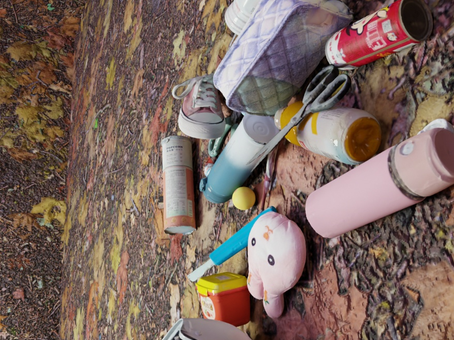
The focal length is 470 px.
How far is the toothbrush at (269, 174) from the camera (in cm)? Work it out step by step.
Edge pixels: (274, 146), (262, 210)
Actual size parallel to the image plane ≈ 10.7 cm
Apparent size = √((274 − 262)² + (210 − 146)²) = 65 px
Distance from the camera = focal length × actual size / apparent size = 470 × 10.7 / 65 = 77.4 cm
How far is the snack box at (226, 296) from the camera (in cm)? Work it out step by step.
Edge pixels: (198, 298), (250, 298)
Actual size parallel to the image plane ≈ 8.6 cm
Apparent size = 250 − 198 = 52 px
Distance from the camera = focal length × actual size / apparent size = 470 × 8.6 / 52 = 77.7 cm
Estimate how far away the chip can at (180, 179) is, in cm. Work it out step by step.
Edge pixels: (177, 136), (179, 233)
Actual size parallel to the image plane ≈ 21.7 cm
Apparent size = √((179 − 177)² + (233 − 136)²) = 97 px
Distance from the camera = focal length × actual size / apparent size = 470 × 21.7 / 97 = 105.1 cm
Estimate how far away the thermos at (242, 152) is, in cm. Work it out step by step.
Edge pixels: (266, 116), (209, 201)
Actual size parallel to the image plane ≈ 17.6 cm
Apparent size = √((266 − 209)² + (201 − 116)²) = 102 px
Distance from the camera = focal length × actual size / apparent size = 470 × 17.6 / 102 = 81.1 cm
